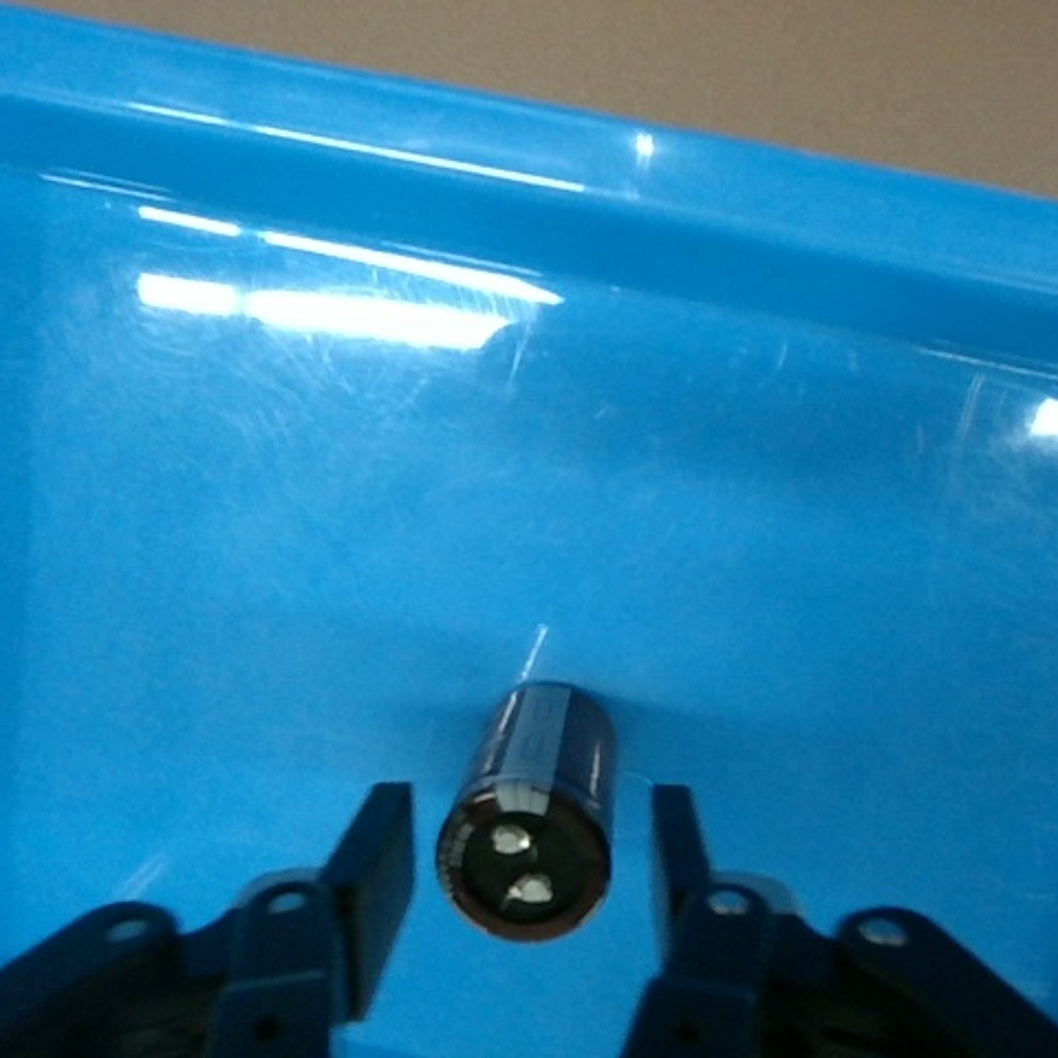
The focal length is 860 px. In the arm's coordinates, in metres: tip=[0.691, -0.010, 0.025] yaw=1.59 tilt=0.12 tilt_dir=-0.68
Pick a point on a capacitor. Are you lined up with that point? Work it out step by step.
Capacitor: at (534, 774)
Going straight down, the gripper lands at: (528, 861)
Error right in the picture ≈ 0.003 m
Error up in the picture ≈ 0.026 m
Picture right, in the arm's axes = (cos(yaw), sin(yaw)) = (cos(1.59), sin(1.59)) = (-0.019, 1.000)
Picture up, in the arm's axes = (-sin(yaw), cos(yaw)) = (-1.000, -0.019)
Move = error right × picture right + error up × picture up = 0.003 × (-0.019, 1.000) + 0.026 × (-1.000, -0.019) = (-0.026, 0.003) m
Target = tip + move = (0.691, -0.010) + (-0.026, 0.003) = (0.665, -0.007) m
Length of the move = √((-0.026)² + 0.003²) = 0.026 m
Lined up (within 0.02 m)? 0.026 ≥ 0.02, so no
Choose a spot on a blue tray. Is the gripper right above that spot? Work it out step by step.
Blue tray: at (862, 552)
Going straight down, the gripper lands at: (528, 861)
Error right in the picture ≈ 0.066 m
Error up in the picture ≈ 0.056 m
Picture right, in the arm's axes = (cos(yaw), sin(yaw)) = (cos(1.59), sin(1.59)) = (-0.019, 1.000)
Picture up, in the arm's axes = (-sin(yaw), cos(yaw)) = (-1.000, -0.019)
Move = error right × picture right + error up × picture up = 0.066 × (-0.019, 1.000) + 0.056 × (-1.000, -0.019) = (-0.057, 0.065) m
Target = tip + move = (0.691, -0.010) + (-0.057, 0.065) = (0.634, 0.055) m
Length of the move = √((-0.057)² + 0.065²) = 0.086 m
Lined up (within 0.02 m)? 0.086 ≥ 0.02, so no
